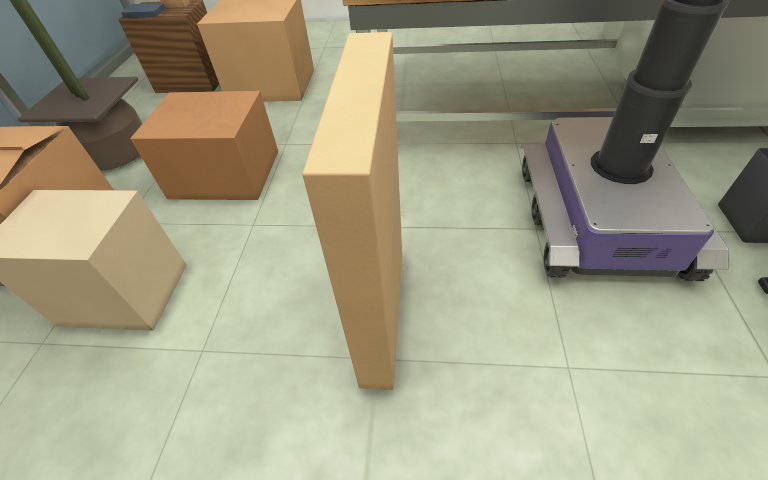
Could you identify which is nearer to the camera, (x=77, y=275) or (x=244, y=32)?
(x=77, y=275)

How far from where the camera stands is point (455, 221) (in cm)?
174.0

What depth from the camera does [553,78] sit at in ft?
8.189

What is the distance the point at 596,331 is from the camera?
136.2cm

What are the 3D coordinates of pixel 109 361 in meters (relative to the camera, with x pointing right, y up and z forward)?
(-0.934, -0.413, 1.399)

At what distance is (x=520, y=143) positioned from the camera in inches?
81.84

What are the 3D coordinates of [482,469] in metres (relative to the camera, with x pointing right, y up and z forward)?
(0.266, -0.620, 1.112)

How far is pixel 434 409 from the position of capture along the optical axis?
1225 millimetres

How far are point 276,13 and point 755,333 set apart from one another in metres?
2.521

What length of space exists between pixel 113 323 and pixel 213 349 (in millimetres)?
384

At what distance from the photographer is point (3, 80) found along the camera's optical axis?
2.176m

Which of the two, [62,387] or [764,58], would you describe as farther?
[764,58]

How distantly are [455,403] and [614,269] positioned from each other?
2.374 ft

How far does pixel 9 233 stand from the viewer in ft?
4.162

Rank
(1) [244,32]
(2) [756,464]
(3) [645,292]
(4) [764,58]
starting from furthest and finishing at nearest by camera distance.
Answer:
(1) [244,32]
(4) [764,58]
(3) [645,292]
(2) [756,464]

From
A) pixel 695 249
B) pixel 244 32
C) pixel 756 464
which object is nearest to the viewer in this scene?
pixel 756 464

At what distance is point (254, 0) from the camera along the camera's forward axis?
240.1cm

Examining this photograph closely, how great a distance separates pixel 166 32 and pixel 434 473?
2635 mm

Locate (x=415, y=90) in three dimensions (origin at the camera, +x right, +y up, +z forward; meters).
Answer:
(0.192, 0.910, 2.501)

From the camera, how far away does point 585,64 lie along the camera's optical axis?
2589 millimetres

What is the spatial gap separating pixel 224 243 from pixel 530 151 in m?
1.359

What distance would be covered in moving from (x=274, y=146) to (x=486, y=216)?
3.683 feet

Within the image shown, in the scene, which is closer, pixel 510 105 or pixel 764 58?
pixel 764 58
